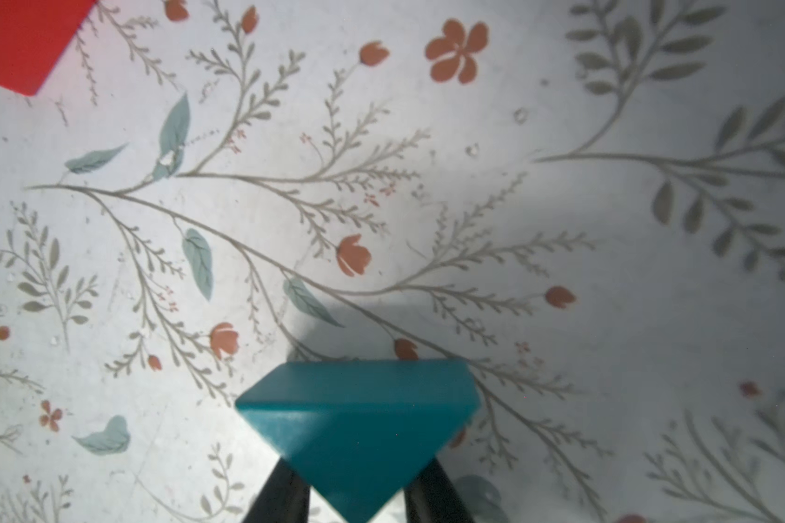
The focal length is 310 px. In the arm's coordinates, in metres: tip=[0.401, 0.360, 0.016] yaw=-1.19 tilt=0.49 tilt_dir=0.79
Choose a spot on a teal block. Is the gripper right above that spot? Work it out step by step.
Teal block: at (356, 421)
Going straight down, the gripper lands at: (361, 452)
Error right in the image ≈ 0.004 m
Error up in the image ≈ 0.022 m
Image right, in the arm's axes = (cos(yaw), sin(yaw)) = (cos(-1.19), sin(-1.19)) = (0.372, -0.928)
Image up, in the arm's axes = (-sin(yaw), cos(yaw)) = (0.928, 0.372)
Move = error right × image right + error up × image up = 0.004 × (0.372, -0.928) + 0.022 × (0.928, 0.372) = (0.022, 0.004) m
Goal = tip + move = (0.401, 0.360) + (0.022, 0.004) = (0.423, 0.364) m
Distance to move = √(0.022² + 0.004²) = 0.022 m
Lined up (within 0.02 m)? 0.022 ≥ 0.02, so no
